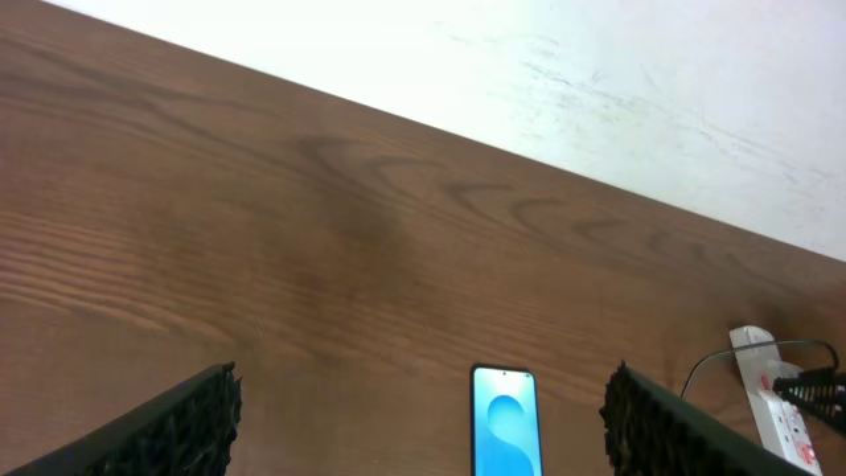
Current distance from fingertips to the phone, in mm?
The gap is 393 mm.
